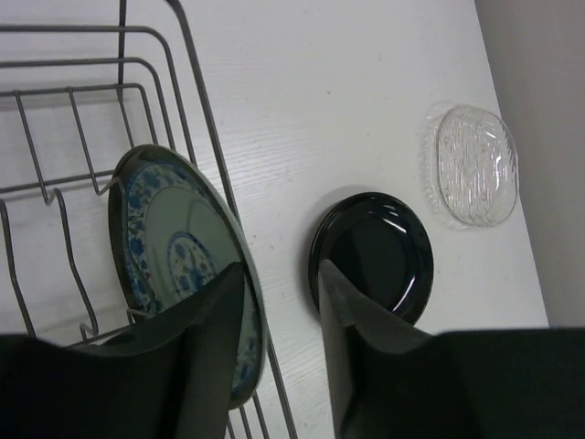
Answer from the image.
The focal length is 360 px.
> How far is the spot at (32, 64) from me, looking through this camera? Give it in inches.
9.5 in
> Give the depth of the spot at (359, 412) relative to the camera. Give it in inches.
2.5 in
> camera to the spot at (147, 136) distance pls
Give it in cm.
28.8 cm
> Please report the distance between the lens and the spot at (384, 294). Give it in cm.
36.5 cm
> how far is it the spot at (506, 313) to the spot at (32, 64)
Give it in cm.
54.8 cm
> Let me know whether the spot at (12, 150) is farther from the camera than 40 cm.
No
